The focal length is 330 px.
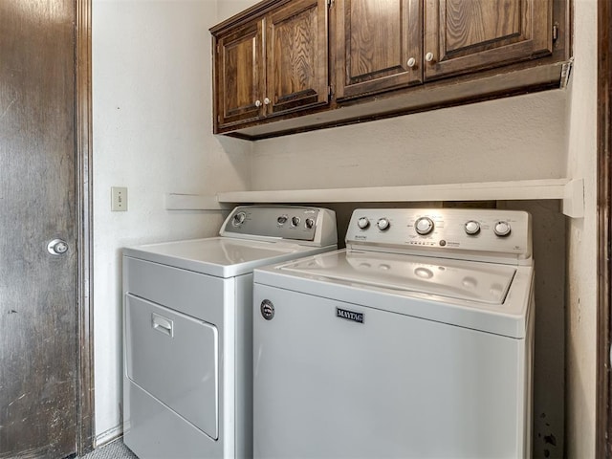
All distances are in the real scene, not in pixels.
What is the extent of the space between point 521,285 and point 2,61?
1.89 meters

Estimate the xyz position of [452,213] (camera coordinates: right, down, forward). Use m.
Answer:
(0.55, -0.06, 1.24)

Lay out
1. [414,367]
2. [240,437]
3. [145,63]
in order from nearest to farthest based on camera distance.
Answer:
[414,367] < [240,437] < [145,63]

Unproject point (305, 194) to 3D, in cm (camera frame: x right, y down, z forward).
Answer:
(0, -17, 166)

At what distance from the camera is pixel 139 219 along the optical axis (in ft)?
5.38

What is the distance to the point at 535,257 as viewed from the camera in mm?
1358

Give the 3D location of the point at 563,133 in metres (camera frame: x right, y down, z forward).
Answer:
(0.98, -0.37, 1.27)

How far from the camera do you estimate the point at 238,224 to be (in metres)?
1.88

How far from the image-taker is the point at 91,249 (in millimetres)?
1458

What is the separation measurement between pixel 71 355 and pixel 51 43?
1.30 metres

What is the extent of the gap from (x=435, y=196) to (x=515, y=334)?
0.76m

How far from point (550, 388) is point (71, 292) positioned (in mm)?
2030

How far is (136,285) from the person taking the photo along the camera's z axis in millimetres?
1422

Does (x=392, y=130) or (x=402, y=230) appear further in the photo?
(x=392, y=130)

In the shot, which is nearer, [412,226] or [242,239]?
[412,226]

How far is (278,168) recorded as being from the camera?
2.11m

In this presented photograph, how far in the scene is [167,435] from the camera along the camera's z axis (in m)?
1.30

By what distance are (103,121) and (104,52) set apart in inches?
12.4

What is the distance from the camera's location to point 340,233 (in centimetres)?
183

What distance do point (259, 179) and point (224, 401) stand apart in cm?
144

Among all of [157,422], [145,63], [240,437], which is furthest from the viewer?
[145,63]

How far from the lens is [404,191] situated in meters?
1.37
